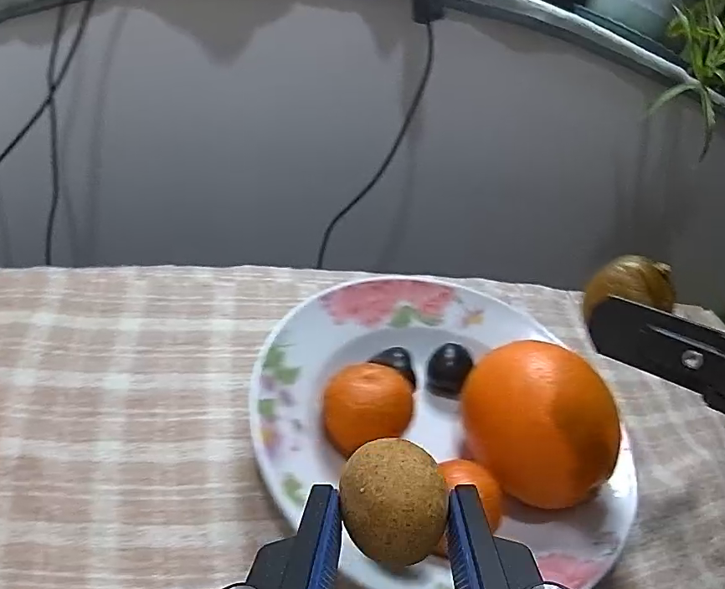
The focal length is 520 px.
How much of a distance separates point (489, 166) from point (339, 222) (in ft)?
0.50

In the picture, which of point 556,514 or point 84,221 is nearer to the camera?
point 556,514

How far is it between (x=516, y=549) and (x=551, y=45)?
16.96 inches

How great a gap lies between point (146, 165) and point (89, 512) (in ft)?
1.00

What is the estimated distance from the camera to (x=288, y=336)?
223mm

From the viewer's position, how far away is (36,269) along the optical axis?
0.26 metres

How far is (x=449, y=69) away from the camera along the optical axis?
1.313ft

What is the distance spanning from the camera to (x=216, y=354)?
9.75 inches

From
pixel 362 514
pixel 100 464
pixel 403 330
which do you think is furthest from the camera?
pixel 403 330

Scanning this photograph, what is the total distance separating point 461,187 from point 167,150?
27.0cm

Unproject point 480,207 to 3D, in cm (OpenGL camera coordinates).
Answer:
(11.7, 8.9, -50.4)

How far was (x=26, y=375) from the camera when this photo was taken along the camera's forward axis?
0.21 meters

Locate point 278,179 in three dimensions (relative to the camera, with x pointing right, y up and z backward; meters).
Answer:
(-0.073, 0.101, -0.436)

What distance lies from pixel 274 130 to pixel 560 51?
25.8 cm

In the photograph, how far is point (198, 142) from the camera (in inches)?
15.53

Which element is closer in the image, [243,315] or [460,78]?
[243,315]

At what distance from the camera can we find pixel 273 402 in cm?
19.6

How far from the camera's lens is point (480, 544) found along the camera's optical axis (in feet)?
0.28

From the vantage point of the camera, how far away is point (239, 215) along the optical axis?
1.471ft

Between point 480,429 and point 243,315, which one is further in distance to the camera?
point 243,315

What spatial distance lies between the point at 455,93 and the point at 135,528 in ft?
1.30

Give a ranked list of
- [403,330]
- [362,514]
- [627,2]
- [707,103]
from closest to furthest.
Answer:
1. [362,514]
2. [403,330]
3. [707,103]
4. [627,2]

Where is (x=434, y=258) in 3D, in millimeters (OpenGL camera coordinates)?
(75, 38, -536)
